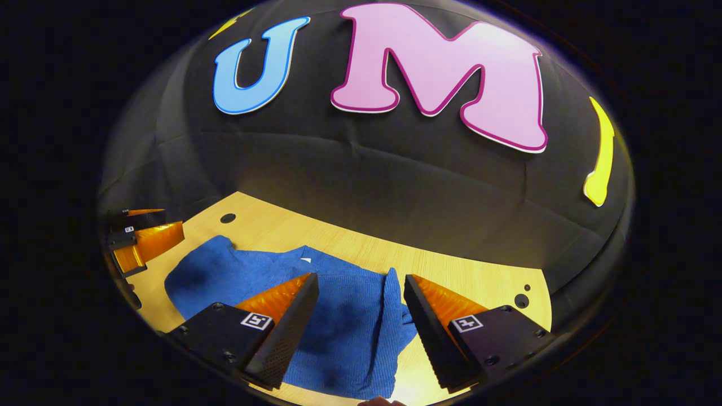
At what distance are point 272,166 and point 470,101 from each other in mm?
453

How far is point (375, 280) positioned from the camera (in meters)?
0.323

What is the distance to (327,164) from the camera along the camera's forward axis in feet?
1.162

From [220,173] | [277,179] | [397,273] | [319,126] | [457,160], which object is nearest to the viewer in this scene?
[457,160]

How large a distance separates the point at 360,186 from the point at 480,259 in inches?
14.99

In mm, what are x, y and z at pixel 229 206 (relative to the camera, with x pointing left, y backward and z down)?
(476, -520, -6)

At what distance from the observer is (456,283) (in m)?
0.329

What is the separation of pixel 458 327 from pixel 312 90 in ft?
1.272

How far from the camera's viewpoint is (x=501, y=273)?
0.342 metres

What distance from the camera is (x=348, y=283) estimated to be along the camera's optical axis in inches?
12.32

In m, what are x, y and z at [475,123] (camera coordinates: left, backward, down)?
(-0.171, -0.206, -0.144)

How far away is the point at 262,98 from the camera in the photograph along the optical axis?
28.3 centimetres

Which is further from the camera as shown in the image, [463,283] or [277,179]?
[277,179]

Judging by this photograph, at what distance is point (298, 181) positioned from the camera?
417mm

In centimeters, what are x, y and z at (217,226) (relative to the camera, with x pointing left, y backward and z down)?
(44.4, -42.0, 6.6)

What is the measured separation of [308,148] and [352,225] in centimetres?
23.9

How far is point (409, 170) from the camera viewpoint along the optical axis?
0.303 m

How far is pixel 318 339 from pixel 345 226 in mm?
320

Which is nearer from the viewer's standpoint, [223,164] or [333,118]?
[333,118]

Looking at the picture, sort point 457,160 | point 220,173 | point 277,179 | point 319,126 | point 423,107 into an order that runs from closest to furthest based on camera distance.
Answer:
point 423,107, point 457,160, point 319,126, point 277,179, point 220,173

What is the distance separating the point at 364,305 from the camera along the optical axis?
0.890ft

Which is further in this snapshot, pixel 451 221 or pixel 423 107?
pixel 451 221
